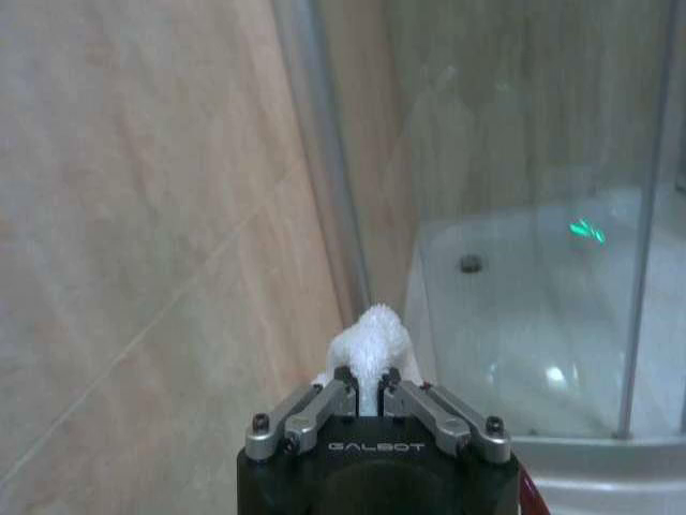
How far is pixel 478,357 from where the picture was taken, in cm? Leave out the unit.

46.5

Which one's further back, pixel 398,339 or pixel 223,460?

pixel 223,460

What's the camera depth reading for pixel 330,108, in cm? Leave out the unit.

37.8

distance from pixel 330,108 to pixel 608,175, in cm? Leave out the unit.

29.5

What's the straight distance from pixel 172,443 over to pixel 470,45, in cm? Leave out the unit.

36.2

